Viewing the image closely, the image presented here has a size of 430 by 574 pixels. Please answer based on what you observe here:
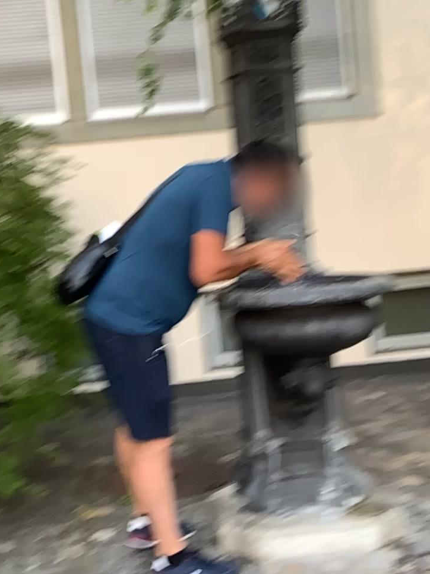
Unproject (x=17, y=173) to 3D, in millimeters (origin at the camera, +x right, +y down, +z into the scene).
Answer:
(-908, -519, 4325)

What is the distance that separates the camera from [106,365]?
3.31m

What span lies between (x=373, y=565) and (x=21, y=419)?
5.51 feet

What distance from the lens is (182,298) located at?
330cm

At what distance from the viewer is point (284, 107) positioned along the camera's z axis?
12.0 feet

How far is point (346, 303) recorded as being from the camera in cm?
323

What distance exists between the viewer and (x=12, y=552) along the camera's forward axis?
3785 millimetres

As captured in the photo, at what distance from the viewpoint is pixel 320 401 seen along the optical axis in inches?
143

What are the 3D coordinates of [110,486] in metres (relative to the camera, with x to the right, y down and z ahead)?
(-0.49, 0.94, 4.50)

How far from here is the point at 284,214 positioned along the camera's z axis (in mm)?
3619

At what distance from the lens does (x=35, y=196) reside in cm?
430

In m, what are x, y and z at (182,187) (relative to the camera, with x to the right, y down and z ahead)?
(-0.11, -0.33, 3.15)

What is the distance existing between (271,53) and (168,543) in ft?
6.09

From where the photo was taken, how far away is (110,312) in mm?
3229
